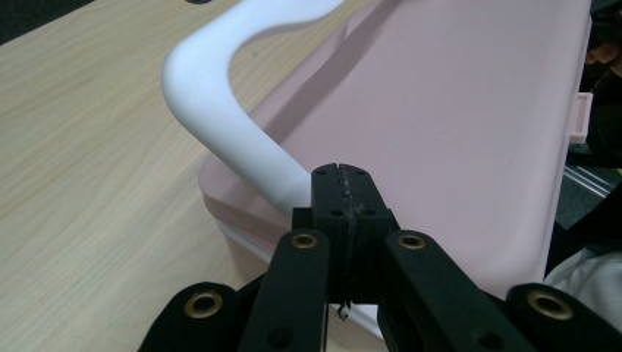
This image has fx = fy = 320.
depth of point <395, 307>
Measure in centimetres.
7.4 centimetres.
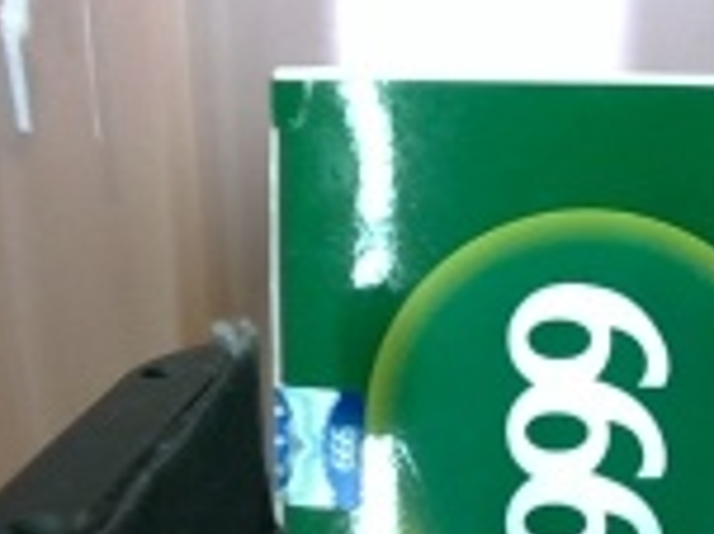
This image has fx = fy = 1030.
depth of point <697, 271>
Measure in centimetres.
11.7 centimetres.
